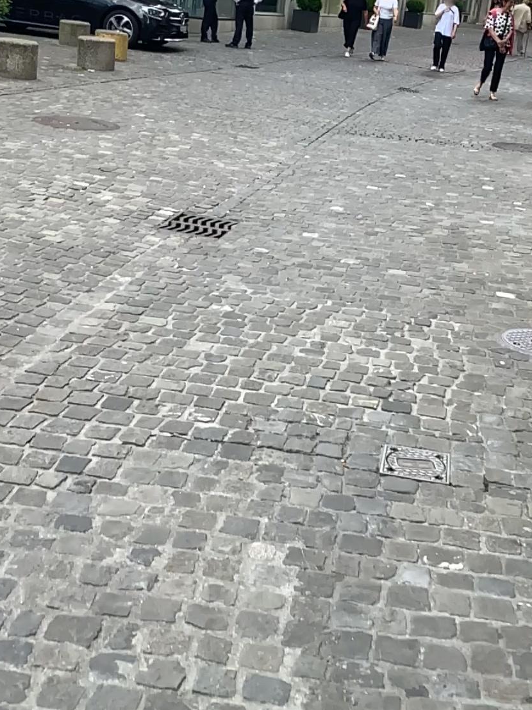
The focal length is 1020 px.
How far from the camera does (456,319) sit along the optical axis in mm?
4568

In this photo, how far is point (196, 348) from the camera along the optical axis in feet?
12.9

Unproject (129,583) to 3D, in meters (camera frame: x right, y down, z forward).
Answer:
(-0.31, 0.51, 2.38)

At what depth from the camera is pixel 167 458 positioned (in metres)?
3.01

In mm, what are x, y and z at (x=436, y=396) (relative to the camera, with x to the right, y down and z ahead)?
(612, 147, 3666)

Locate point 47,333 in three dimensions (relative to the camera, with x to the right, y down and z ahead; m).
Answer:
(-0.83, -0.08, 3.91)

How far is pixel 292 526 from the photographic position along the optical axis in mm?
2702

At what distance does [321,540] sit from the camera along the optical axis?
2.64 m

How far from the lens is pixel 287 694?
6.79ft

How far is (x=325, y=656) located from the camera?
2.20 meters

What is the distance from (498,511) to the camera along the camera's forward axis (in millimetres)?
2866

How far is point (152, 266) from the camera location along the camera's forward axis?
494 centimetres
